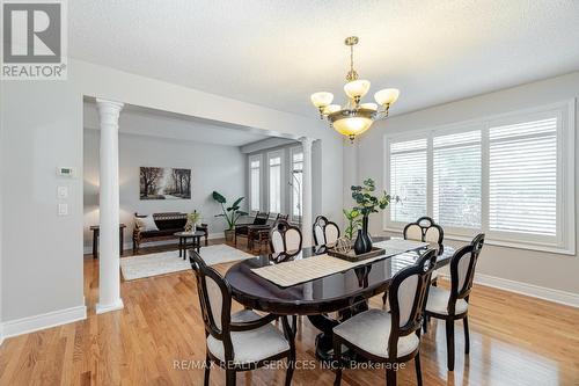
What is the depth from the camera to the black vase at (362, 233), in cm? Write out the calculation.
Edge pixels: (363, 215), (368, 252)
Real span parallel to the image plane ≈ 34.8 cm
Apparent span = √((368 - 363)² + (252 - 215)²) = 37 px
Focal length ≈ 260 px
Distance from the camera = focal length × real span / apparent span = 260 × 34.8 / 37 = 244.5 cm
